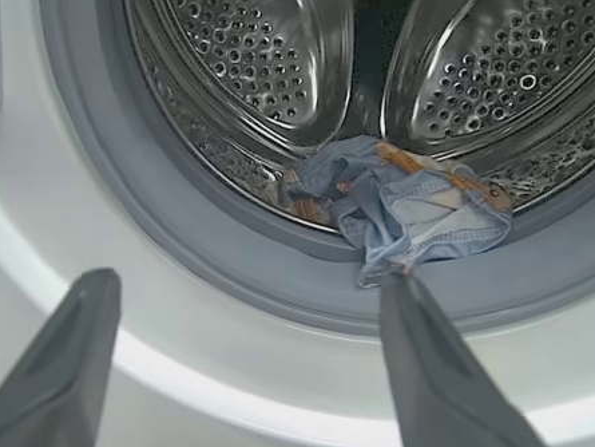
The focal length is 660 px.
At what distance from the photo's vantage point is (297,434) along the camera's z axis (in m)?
0.417

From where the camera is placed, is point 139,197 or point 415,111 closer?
point 139,197

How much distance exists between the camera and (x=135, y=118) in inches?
13.74

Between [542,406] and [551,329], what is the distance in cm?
5.5

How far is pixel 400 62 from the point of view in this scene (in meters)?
0.666

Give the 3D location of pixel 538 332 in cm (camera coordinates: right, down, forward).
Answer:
(13.4, 6.1, 37.2)

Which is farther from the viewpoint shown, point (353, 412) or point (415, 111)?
point (415, 111)

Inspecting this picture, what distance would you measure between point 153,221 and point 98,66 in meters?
0.090

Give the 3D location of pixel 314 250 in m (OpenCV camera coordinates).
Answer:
(0.011, 0.018, 0.417)

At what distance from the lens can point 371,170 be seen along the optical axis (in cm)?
44.5

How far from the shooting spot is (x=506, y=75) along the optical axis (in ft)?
2.204

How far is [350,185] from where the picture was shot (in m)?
0.443

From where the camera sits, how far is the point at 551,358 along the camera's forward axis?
0.378 metres

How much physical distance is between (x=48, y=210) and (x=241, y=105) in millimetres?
387

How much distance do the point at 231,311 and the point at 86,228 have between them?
0.099 meters

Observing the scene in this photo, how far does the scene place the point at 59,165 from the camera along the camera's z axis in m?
0.352

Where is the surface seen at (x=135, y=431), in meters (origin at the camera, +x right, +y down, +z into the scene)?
(-0.107, 0.137, 0.429)

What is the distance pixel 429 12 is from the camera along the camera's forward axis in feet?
2.089

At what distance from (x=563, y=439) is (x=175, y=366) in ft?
0.773

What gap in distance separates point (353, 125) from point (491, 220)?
12.53 inches
